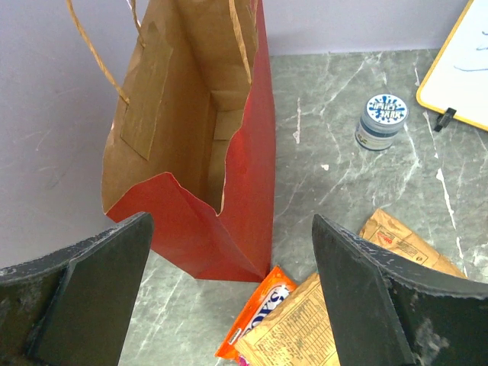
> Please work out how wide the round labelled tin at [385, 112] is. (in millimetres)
60
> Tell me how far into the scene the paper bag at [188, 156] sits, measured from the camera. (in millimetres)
410
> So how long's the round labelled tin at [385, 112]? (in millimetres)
90
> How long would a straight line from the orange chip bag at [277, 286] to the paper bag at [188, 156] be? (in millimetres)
214
